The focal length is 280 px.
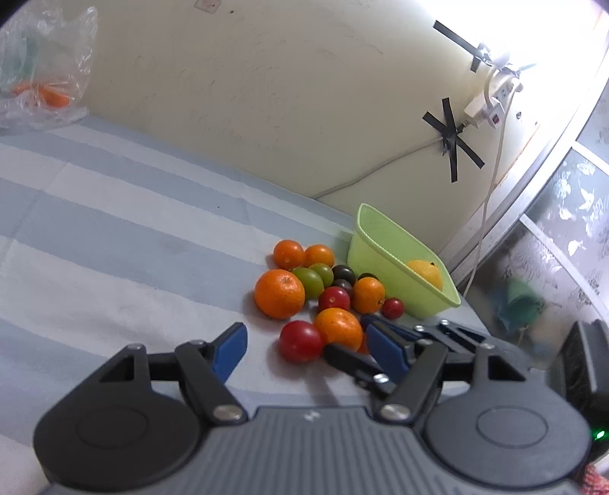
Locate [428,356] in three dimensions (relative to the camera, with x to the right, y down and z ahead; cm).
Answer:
(4.0, 3.2, 8.7)

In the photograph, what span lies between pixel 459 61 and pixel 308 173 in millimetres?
375

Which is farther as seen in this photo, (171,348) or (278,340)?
(278,340)

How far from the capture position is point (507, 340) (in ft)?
1.887

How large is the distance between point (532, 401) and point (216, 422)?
7.9cm

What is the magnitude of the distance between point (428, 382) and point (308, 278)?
17.3cm

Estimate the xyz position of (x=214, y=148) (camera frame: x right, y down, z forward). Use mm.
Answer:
(-154, -181, 407)

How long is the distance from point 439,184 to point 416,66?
273mm

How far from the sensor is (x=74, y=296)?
0.410ft

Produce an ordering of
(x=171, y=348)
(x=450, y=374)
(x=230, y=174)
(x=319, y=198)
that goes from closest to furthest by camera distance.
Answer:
(x=450, y=374) → (x=171, y=348) → (x=230, y=174) → (x=319, y=198)

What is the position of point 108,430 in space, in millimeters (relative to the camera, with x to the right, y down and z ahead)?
(-46, 38, 43)

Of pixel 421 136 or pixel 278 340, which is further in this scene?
pixel 421 136

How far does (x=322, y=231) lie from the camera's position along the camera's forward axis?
0.404 m

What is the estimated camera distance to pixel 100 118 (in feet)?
0.971

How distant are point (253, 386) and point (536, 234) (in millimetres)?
738

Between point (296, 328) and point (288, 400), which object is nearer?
point (288, 400)

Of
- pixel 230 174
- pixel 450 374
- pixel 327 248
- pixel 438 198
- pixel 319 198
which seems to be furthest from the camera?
pixel 438 198

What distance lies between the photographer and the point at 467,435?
1.79 inches

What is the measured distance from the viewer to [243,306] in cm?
20.7

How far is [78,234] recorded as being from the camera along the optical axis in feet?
0.507

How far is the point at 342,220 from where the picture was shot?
19.95 inches

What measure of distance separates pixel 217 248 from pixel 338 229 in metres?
0.254

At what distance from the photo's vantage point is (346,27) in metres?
0.319
